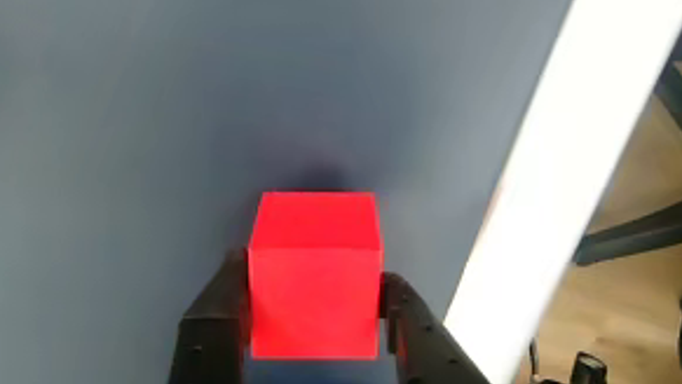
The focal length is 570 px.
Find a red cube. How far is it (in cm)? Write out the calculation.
Position in the image: (317, 242)
Endpoints: (315, 193), (315, 359)
Size in the image = 359 - 193 = 166 px
Physical size ≈ 4.2 cm
Distance from the camera = focal length * physical size / size in the image = 570 * 4.2 / 166 = 14.4 cm
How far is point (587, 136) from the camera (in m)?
0.18
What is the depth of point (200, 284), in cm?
18.1
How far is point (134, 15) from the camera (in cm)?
16.2
